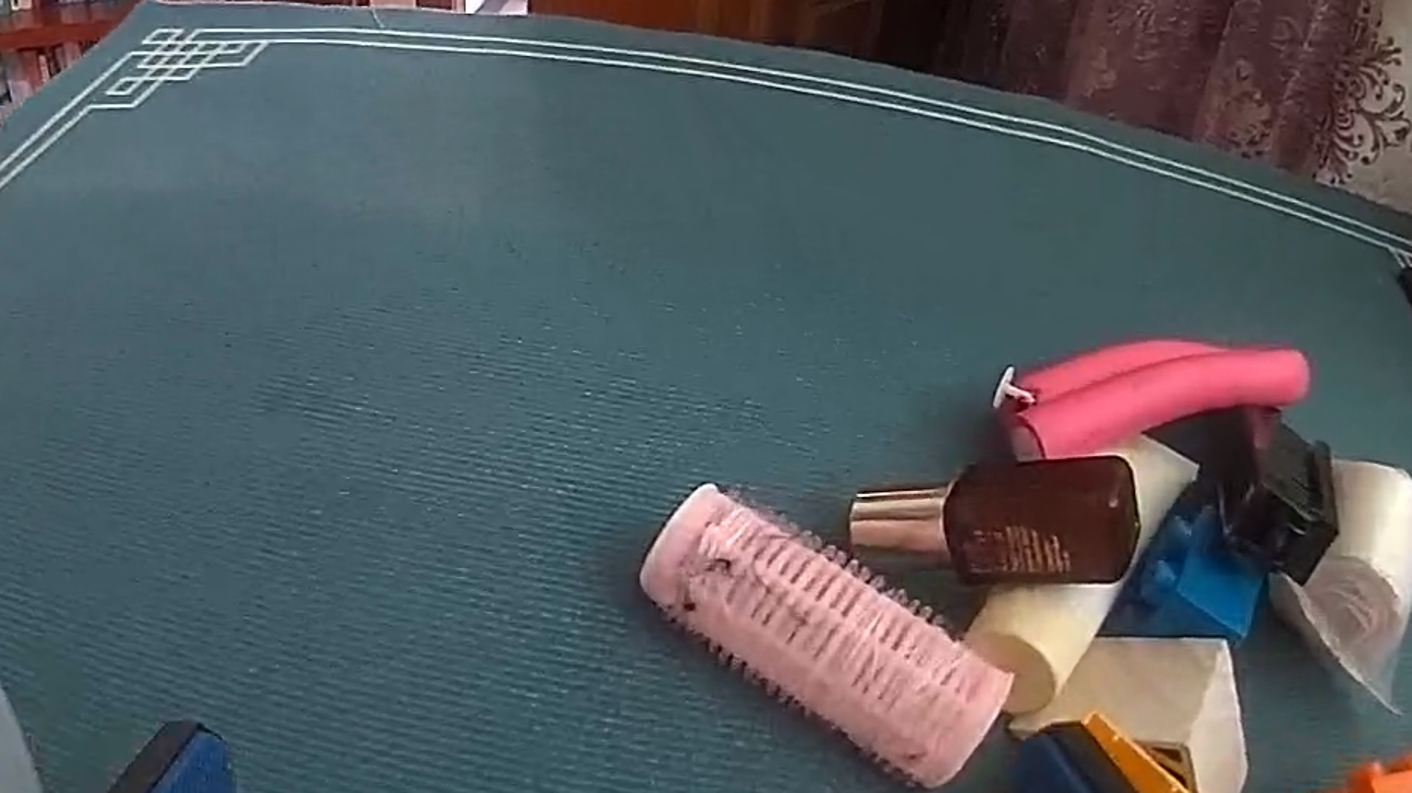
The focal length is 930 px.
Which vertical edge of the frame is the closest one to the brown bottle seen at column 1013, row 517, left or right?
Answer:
right
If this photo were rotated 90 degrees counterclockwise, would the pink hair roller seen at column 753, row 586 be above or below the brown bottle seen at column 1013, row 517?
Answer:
below
